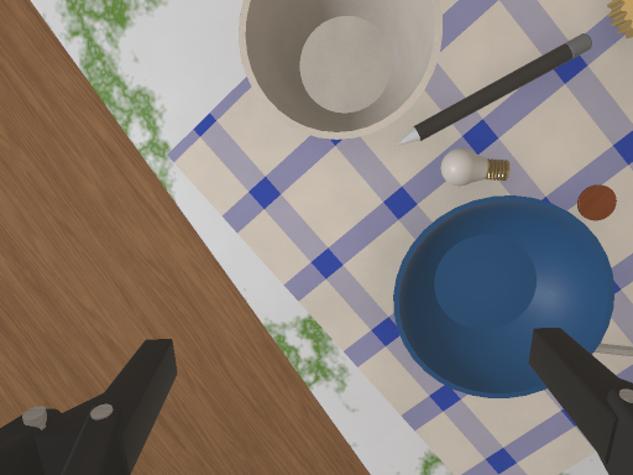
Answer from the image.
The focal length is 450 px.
From the camera, how far is the bowl at (500,292) (centimeters)? Round it.
27 cm.
I want to know how far the pen at (500,88) is from the camera. [centimeters] Round it.
24 cm.
Camera distance of the bulb at (472,167) (centimeters)? Round it.
24 cm.
